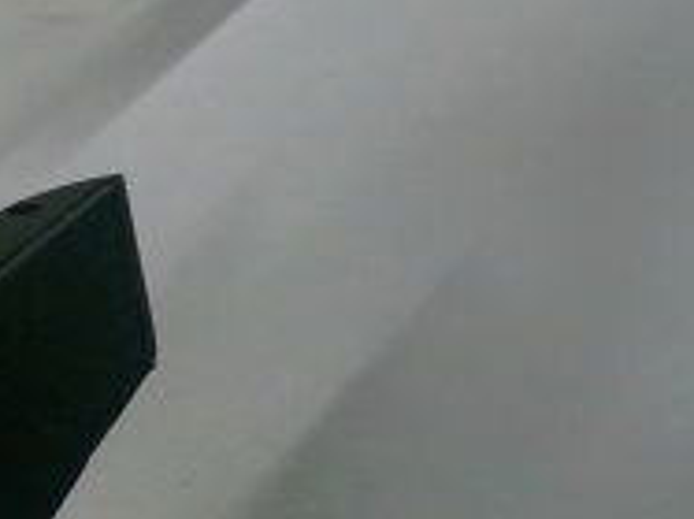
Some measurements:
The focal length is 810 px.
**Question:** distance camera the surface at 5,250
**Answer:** 7.8 centimetres

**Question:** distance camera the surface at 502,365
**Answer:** 11.8 centimetres

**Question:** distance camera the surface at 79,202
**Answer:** 8.6 centimetres

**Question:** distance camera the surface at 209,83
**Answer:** 16.7 centimetres

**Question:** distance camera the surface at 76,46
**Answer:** 18.7 centimetres

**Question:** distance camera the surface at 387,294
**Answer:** 13.1 centimetres

